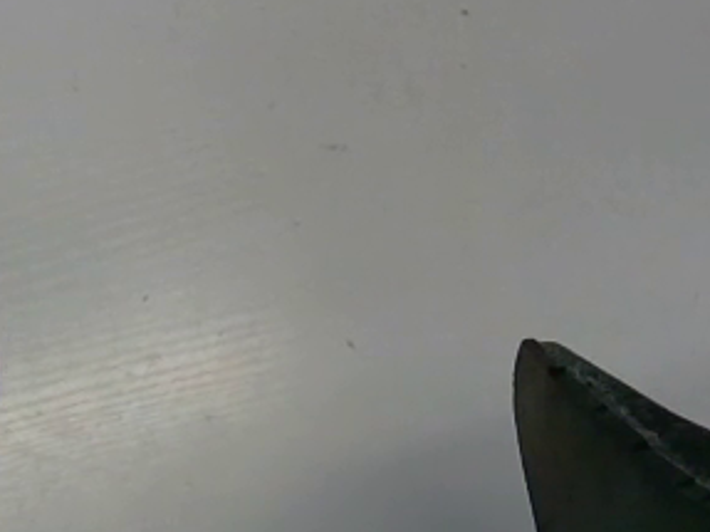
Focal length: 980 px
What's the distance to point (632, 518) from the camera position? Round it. 10 centimeters
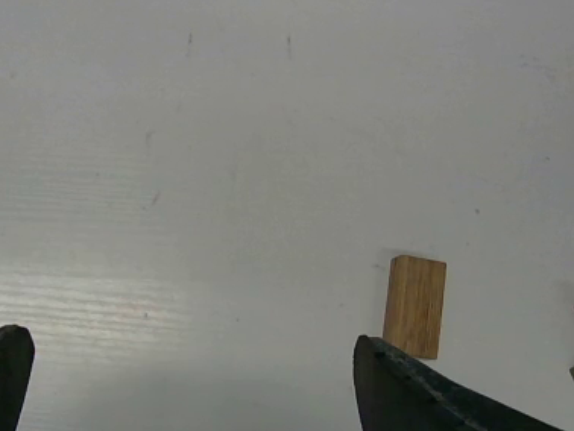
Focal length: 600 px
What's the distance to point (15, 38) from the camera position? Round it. 36 centimeters
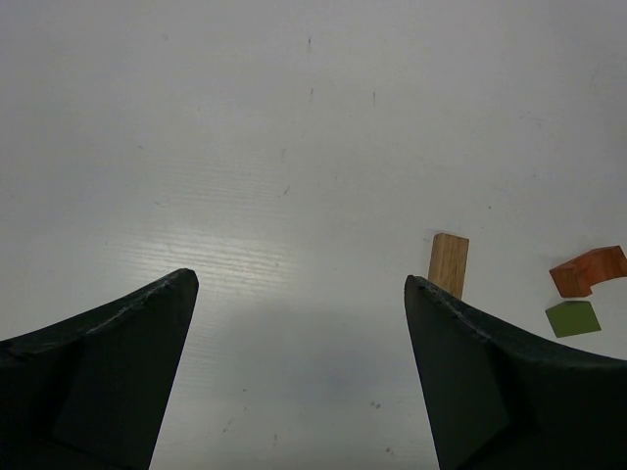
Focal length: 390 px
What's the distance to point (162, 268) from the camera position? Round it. 34 centimeters
